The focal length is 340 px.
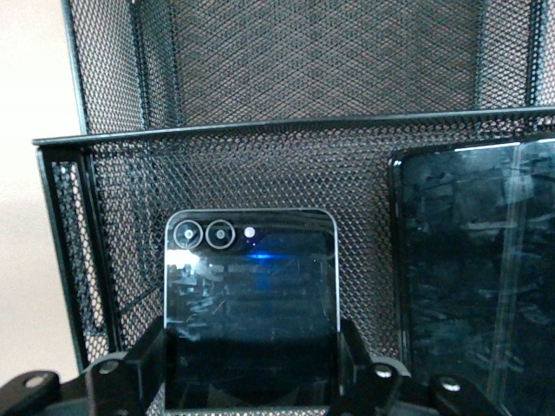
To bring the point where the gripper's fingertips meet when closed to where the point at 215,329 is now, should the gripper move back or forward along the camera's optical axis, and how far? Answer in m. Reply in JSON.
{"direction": "back", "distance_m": 0.035}

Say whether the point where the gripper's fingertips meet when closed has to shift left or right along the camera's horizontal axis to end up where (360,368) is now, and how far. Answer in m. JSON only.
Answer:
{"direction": "right", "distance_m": 0.038}

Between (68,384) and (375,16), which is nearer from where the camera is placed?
(68,384)

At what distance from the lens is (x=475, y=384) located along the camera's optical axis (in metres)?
0.150

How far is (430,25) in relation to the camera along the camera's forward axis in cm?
25.4

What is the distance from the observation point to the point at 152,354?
127mm

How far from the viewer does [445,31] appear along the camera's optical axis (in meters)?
0.254

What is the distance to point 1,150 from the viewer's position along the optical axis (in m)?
0.279

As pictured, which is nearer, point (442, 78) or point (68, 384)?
point (68, 384)

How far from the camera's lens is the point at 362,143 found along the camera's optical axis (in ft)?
0.479

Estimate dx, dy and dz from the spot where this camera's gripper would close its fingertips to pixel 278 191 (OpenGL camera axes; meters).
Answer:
(0.010, 0.074, -0.108)

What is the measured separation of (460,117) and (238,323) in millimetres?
112

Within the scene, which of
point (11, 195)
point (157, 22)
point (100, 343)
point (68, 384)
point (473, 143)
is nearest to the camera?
point (68, 384)

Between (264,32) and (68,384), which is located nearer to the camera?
(68,384)

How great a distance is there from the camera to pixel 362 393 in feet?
0.315

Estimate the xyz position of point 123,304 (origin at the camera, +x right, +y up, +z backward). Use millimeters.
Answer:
(-83, -50, -177)

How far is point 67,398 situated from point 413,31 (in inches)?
11.75

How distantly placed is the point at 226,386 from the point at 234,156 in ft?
0.597

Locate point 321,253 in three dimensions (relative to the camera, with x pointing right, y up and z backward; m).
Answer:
(0.017, -0.018, -0.134)

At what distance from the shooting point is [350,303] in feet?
0.923

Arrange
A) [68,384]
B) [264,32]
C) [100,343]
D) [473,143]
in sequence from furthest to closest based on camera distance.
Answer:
[264,32] > [100,343] > [473,143] > [68,384]

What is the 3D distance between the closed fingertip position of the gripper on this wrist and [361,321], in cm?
14.8

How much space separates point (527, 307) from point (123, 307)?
7.55 inches

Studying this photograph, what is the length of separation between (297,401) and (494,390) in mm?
94

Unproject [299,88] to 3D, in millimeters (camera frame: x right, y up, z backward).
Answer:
(16, 95, -263)

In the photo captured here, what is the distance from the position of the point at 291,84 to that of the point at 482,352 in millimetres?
214

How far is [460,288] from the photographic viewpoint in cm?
14.3
